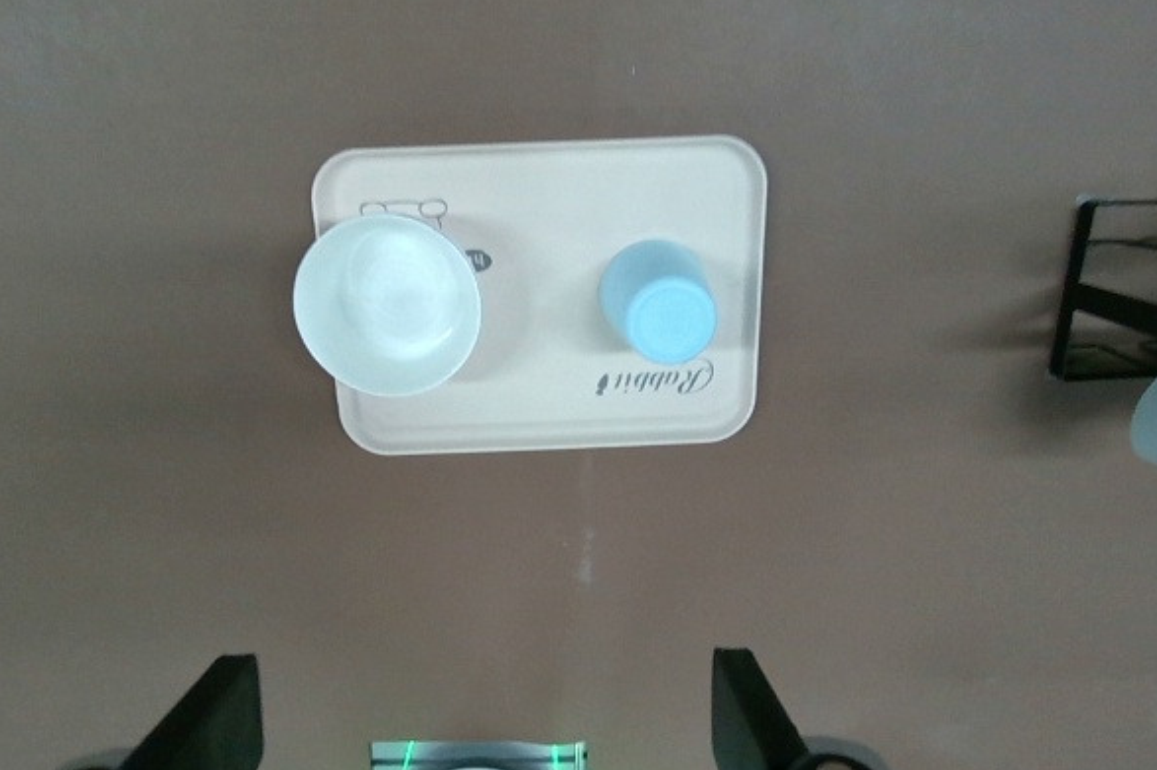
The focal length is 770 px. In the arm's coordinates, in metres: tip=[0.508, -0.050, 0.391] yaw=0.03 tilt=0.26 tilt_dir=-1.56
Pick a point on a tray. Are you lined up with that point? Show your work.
Tray: pixel (539, 211)
Where the gripper would land: (523, 271)
Error right in the picture ≈ 0.011 m
Error up in the picture ≈ 0.041 m
Picture right, in the arm's axes = (cos(yaw), sin(yaw)) = (cos(0.03), sin(0.03)) = (1.000, 0.030)
Picture up, in the arm's axes = (-sin(yaw), cos(yaw)) = (-0.030, 1.000)
Move = error right * picture right + error up * picture up = 0.011 * (1.000, 0.030) + 0.041 * (-0.030, 1.000) = (0.010, 0.041) m
New position = tip + move = (0.508, -0.050) + (0.010, 0.041) = (0.518, -0.009) m
Distance to move = sqrt(0.010^2 + 0.041^2) = 0.042 m
Lined up (within 0.02 m)? 0.042 >= 0.02, so no
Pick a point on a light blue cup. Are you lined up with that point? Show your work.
Light blue cup: pixel (657, 300)
Where the gripper would land: (523, 271)
Error right in the picture ≈ 0.081 m
Error up in the picture ≈ 0.000 m
Picture right, in the arm's axes = (cos(yaw), sin(yaw)) = (cos(0.03), sin(0.03)) = (1.000, 0.030)
Picture up, in the arm's axes = (-sin(yaw), cos(yaw)) = (-0.030, 1.000)
Move = error right * picture right + error up * picture up = 0.081 * (1.000, 0.030) + 0.000 * (-0.030, 1.000) = (0.081, 0.002) m
New position = tip + move = (0.508, -0.050) + (0.081, 0.002) = (0.589, -0.048) m
Distance to move = sqrt(0.081^2 + 0.002^2) = 0.081 m
Lined up (within 0.02 m)? 0.081 >= 0.02, so no
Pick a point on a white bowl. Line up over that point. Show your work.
White bowl: pixel (385, 284)
Where the gripper would land: (523, 271)
Error right in the picture ≈ -0.094 m
Error up in the picture ≈ -0.004 m
Picture right, in the arm's axes = (cos(yaw), sin(yaw)) = (cos(0.03), sin(0.03)) = (1.000, 0.030)
Picture up, in the arm's axes = (-sin(yaw), cos(yaw)) = (-0.030, 1.000)
Move = error right * picture right + error up * picture up = -0.094 * (1.000, 0.030) + (-0.004) * (-0.030, 1.000) = (-0.094, -0.007) m
New position = tip + move = (0.508, -0.050) + (-0.094, -0.007) = (0.414, -0.057) m
Distance to move = sqrt((-0.094)^2 + (-0.007)^2) = 0.094 m
Already lined up (within 0.02 m)? 0.094 >= 0.02, so no
